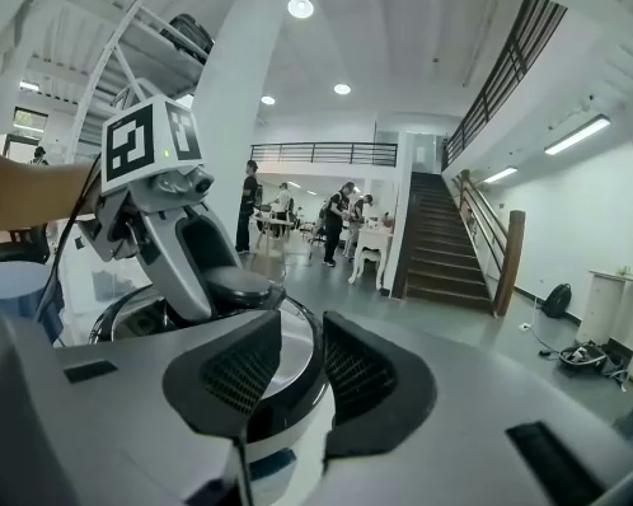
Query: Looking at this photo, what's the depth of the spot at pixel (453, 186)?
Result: I'd estimate 167.0 inches.
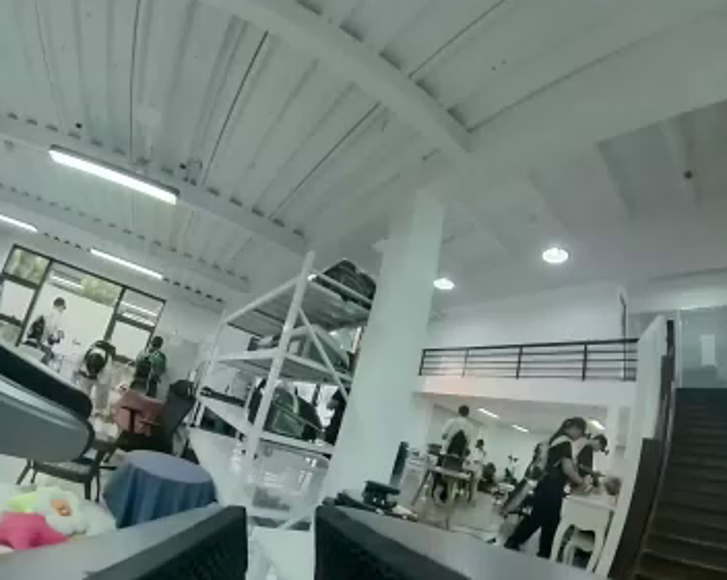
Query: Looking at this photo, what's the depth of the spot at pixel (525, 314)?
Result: I'd estimate 289.7 inches.
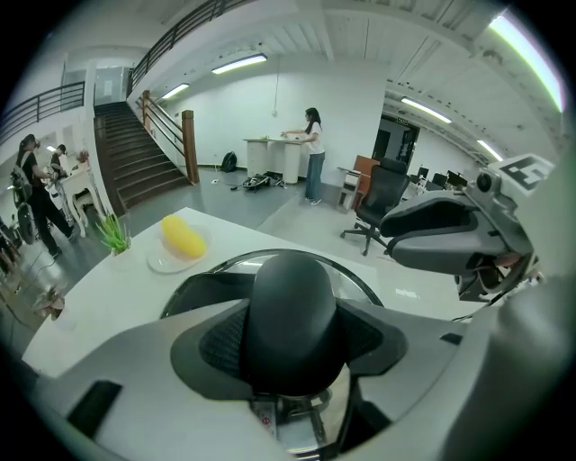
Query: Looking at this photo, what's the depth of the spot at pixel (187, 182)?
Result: I'd estimate 81.8 inches.
